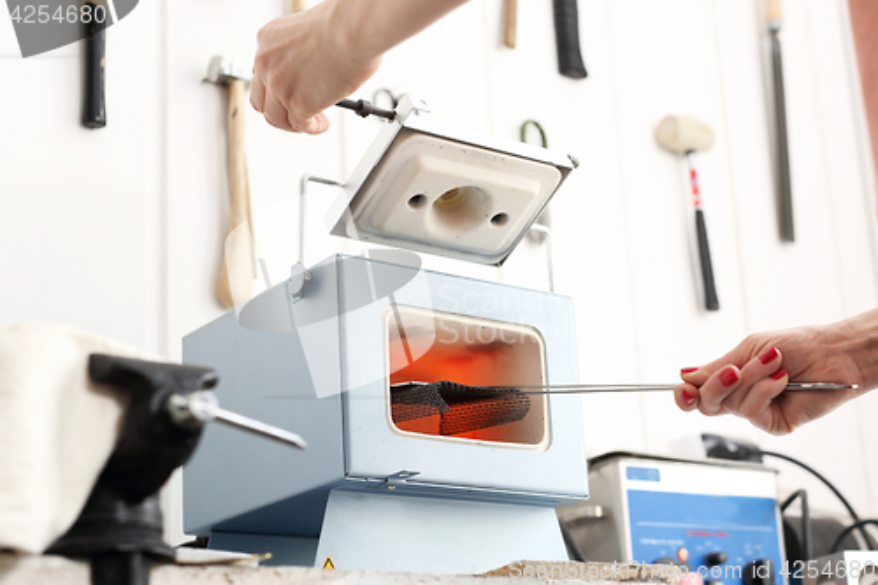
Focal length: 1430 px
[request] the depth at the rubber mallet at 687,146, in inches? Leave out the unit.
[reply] 77.6
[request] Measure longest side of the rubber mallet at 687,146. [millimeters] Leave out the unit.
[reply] 268
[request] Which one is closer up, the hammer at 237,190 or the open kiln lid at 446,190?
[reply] open kiln lid
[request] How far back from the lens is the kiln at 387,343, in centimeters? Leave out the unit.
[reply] 120.8
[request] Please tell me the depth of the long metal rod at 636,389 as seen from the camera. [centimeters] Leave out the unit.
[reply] 119.7
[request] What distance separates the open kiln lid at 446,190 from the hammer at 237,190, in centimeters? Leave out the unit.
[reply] 38.2
